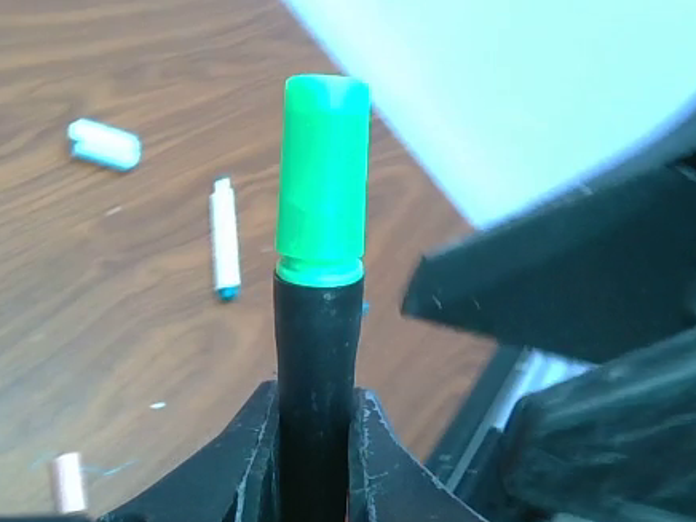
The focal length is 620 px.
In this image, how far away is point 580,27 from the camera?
2.073ft

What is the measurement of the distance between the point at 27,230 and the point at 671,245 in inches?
14.09

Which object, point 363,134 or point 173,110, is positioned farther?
point 173,110

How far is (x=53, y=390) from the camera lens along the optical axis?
1.107 feet

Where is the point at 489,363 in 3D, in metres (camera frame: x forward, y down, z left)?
(0.591, 0.098, -0.135)

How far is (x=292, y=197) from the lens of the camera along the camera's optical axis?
10.5cm

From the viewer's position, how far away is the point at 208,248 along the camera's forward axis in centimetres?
45.5

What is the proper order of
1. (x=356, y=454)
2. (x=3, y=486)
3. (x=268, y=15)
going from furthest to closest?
(x=268, y=15)
(x=3, y=486)
(x=356, y=454)

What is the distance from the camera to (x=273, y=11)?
2.248ft

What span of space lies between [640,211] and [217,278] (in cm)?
34.1

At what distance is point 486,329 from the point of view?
0.465 ft

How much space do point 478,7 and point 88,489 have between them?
23.46 inches

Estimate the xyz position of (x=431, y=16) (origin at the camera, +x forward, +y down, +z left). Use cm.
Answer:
(70.6, -27.1, -9.3)

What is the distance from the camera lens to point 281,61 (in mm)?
643

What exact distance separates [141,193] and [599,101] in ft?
1.542

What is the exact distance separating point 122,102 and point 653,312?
0.434 metres

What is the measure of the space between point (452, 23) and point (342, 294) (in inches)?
25.84

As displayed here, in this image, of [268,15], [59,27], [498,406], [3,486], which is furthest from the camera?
[268,15]

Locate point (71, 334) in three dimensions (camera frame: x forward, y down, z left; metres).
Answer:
(0.361, 0.043, 0.161)

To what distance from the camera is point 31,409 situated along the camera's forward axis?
0.325m

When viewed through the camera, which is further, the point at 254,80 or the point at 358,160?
the point at 254,80

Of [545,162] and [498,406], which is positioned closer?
[498,406]

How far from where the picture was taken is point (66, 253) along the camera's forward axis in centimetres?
38.6
